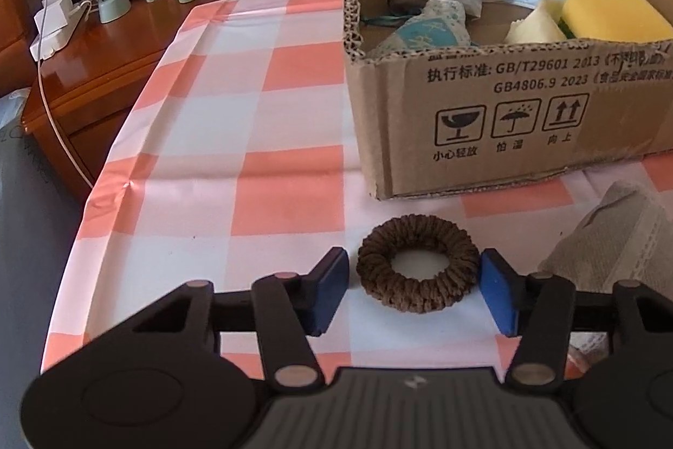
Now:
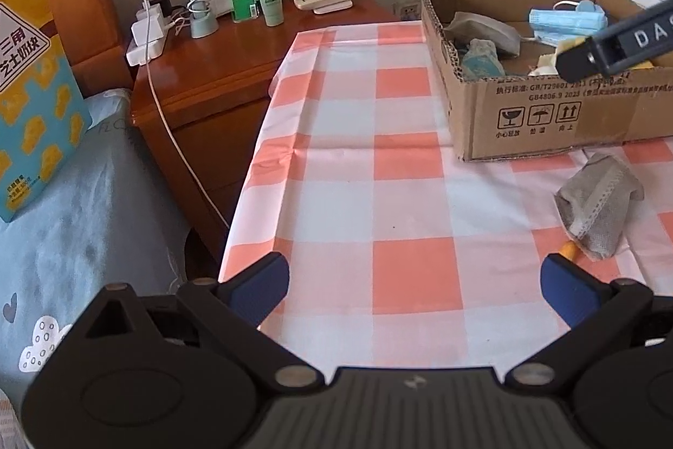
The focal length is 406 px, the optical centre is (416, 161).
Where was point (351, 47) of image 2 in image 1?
[249, 20]
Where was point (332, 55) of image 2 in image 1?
[223, 32]
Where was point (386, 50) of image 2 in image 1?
[292, 20]
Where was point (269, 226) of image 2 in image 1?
[83, 311]
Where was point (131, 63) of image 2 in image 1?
[35, 58]
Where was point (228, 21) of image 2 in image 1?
[141, 1]
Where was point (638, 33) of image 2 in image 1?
moved
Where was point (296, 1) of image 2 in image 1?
out of view
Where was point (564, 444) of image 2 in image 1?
on the gripper
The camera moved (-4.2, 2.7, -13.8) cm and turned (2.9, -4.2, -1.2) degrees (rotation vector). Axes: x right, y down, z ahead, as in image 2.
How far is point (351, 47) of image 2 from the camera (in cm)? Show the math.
Match in image 1: (249, 20)
Lens distortion: too large to triangulate
Depth ≈ 47.2 cm
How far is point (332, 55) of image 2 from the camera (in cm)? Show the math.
Match in image 1: (223, 32)
Lens distortion: too large to triangulate
Depth ≈ 46.0 cm
